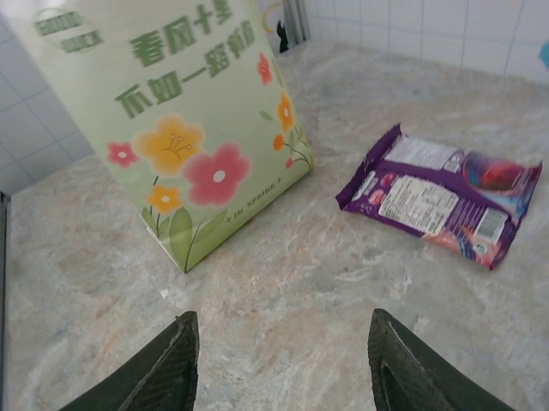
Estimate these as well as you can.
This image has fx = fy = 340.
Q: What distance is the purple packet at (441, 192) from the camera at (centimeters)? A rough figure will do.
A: 31
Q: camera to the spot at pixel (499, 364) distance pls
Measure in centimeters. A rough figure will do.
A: 23
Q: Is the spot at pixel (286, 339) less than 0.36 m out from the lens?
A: yep
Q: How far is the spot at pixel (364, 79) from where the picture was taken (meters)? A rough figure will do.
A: 0.57
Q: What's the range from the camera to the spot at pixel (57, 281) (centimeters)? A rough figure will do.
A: 40
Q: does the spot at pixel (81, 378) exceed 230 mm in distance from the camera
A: yep
